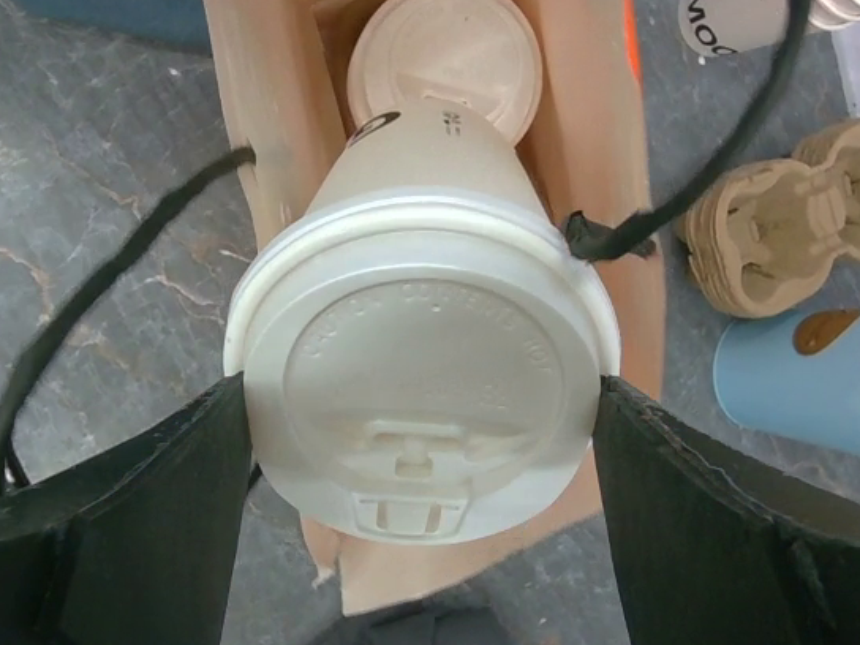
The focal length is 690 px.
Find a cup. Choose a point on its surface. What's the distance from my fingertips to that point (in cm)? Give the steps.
Where the fingertips would meet: at (424, 390), depth ~ 15.0 cm
Cup: at (422, 339), depth ~ 13.4 cm
Ahead = object depth - fingertip depth = 13.4 - 15.0 = -1.6 cm
Right of the fingertips ~ 0.0 cm
Down from the fingertips ~ -1.2 cm
Total distance = sqrt(ahead**2 + right**2 + down**2) = sqrt((-1.6)**2 + 0.0**2 + (-1.2)**2) = 2.0 cm
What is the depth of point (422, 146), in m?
0.167
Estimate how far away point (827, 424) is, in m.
0.477
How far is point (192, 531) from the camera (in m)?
0.103
